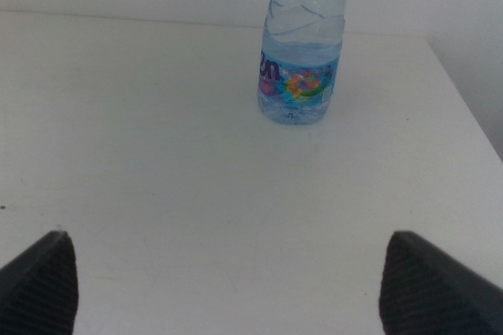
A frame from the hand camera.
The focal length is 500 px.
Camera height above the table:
25.1 centimeters
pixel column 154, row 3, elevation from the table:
1.7 centimeters
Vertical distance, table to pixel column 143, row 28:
0.0 centimeters
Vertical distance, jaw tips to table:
15.7 centimeters
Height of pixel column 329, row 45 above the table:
7.8 centimeters
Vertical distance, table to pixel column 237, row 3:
2.5 centimeters
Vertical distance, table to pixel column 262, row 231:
0.0 centimeters
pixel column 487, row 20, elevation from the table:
2.6 centimeters
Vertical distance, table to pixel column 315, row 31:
9.1 centimeters
